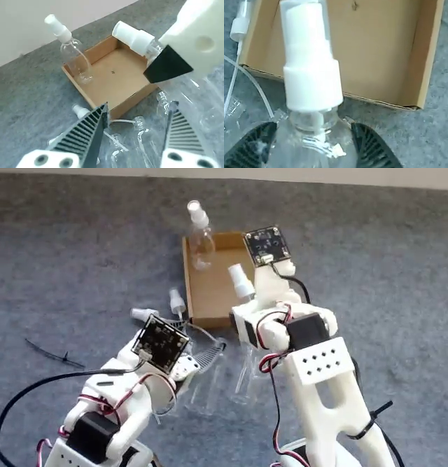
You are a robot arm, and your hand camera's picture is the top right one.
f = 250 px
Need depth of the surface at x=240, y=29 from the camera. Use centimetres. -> 22.8 centimetres.
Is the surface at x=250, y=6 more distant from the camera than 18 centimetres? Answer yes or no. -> Yes.
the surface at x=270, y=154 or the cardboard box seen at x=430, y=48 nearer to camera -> The surface at x=270, y=154.
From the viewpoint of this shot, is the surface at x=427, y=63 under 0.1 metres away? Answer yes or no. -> No.
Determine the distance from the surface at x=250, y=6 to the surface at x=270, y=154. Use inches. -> 7.1 inches.
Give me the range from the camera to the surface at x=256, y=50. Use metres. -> 0.220 metres.
